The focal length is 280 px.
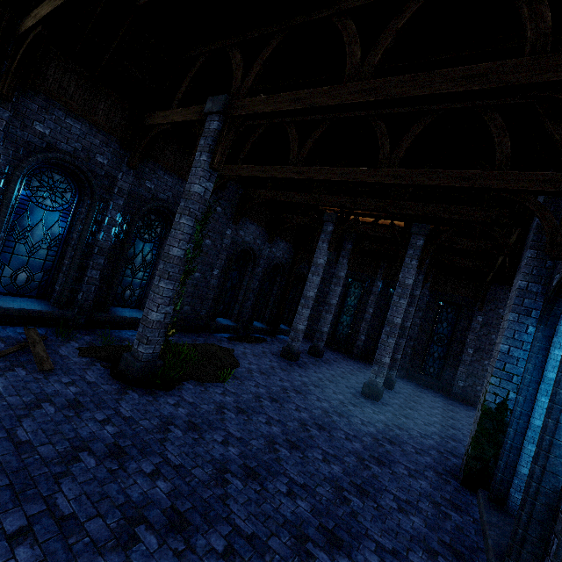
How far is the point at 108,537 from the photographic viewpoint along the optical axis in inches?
118

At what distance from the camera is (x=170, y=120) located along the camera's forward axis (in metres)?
7.89

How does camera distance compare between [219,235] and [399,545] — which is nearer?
[399,545]

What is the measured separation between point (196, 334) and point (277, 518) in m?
9.56

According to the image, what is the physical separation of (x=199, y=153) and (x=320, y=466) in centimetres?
738

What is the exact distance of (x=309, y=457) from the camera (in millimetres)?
5707

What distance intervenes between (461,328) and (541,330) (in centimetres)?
1342

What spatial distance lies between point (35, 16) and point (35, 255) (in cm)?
544

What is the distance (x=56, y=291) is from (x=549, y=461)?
10936 mm

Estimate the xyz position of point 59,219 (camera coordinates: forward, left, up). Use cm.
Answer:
(808, 637, 178)

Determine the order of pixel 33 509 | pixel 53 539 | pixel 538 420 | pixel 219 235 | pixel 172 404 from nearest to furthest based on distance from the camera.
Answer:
pixel 53 539, pixel 33 509, pixel 538 420, pixel 172 404, pixel 219 235

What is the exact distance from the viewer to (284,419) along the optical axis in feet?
23.1

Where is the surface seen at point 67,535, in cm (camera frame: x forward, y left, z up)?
(290, 221, -263)

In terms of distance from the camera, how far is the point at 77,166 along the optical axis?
7.61m

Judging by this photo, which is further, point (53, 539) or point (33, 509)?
point (33, 509)

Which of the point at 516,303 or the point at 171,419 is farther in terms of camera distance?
the point at 516,303

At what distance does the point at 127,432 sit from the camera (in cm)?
475

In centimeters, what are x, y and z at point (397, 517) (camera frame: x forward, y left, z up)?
(472, -196, -398)

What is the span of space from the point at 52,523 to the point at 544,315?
762cm

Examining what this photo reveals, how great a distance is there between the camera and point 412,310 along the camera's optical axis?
45.2 feet

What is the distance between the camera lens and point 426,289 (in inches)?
703

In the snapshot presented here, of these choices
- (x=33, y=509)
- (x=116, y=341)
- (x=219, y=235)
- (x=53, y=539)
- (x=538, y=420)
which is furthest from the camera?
(x=219, y=235)

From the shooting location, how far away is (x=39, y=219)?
7715 mm
